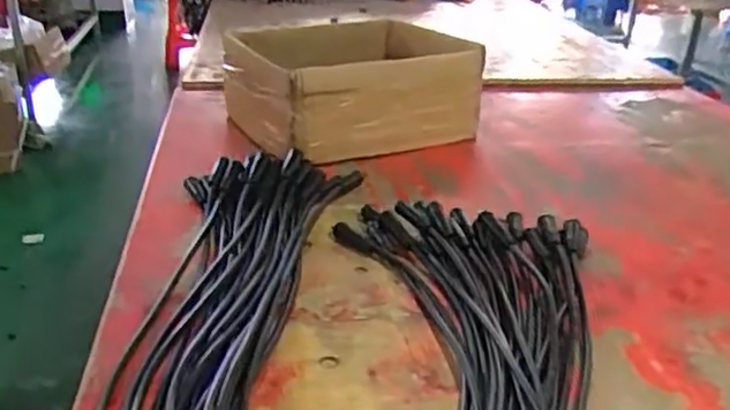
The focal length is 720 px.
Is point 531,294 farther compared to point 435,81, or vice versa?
point 435,81

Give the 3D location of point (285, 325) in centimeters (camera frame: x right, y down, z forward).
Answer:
(-8.9, 13.5, 80.7)

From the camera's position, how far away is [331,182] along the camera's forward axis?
1.135 m

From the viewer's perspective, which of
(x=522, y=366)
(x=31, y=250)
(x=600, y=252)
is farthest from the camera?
(x=31, y=250)

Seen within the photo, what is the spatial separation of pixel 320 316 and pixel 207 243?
241mm

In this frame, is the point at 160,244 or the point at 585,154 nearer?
the point at 160,244

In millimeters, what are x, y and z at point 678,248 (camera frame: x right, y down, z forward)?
(443, 61, 1020)

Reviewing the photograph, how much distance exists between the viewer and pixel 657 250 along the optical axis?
3.318 feet

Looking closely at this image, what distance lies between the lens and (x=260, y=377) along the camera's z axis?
72.1cm

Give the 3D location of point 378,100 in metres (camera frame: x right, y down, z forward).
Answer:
(0.024, -0.184, 1.273)

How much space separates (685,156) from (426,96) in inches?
20.86

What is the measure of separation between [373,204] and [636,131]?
0.729 meters

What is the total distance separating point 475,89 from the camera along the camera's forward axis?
140.5 cm

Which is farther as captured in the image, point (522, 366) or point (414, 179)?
point (414, 179)

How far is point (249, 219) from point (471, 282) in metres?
0.335

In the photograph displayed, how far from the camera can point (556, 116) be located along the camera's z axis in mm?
1602

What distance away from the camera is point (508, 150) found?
1.422 meters

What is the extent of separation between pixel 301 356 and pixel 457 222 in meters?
0.364

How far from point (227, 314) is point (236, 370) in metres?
0.114

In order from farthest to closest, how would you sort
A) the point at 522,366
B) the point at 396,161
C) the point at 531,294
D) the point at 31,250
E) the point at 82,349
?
the point at 31,250
the point at 82,349
the point at 396,161
the point at 531,294
the point at 522,366

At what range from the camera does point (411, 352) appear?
77.1 centimetres

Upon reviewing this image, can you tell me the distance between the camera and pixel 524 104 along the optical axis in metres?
1.699

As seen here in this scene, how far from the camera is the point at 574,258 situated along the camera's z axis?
37.15 inches
